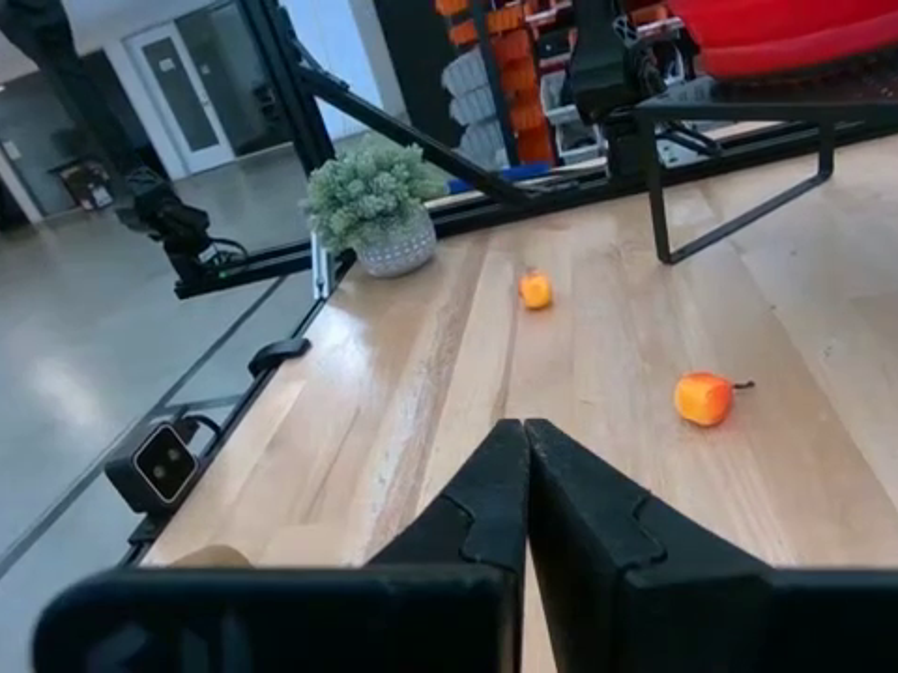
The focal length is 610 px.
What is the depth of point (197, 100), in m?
5.029
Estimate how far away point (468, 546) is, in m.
0.062
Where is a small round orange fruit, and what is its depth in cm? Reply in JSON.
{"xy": [702, 391], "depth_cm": 33.3}
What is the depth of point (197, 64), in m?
4.932
